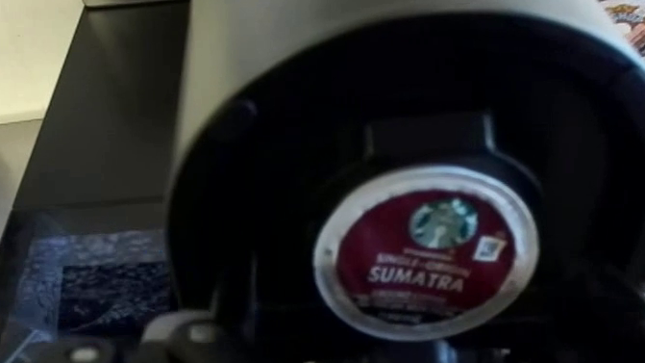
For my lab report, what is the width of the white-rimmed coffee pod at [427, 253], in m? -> 0.051 m
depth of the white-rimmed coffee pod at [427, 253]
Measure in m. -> 0.158 m
